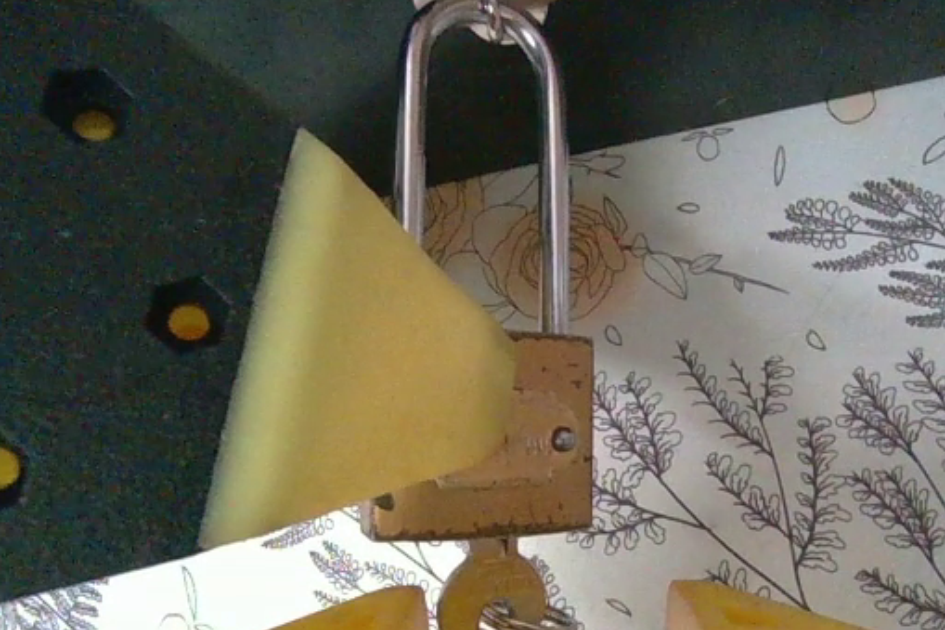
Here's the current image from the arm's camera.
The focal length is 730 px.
After a vertical flip of this frame, where would the dark-blue tin box seen at (756,10) appear: right or left?
Options: right | left
Answer: right
Would shoving the dark-blue tin box seen at (756,10) leftward bring it closer to the middle of the picture?
Options: no | yes
Answer: yes
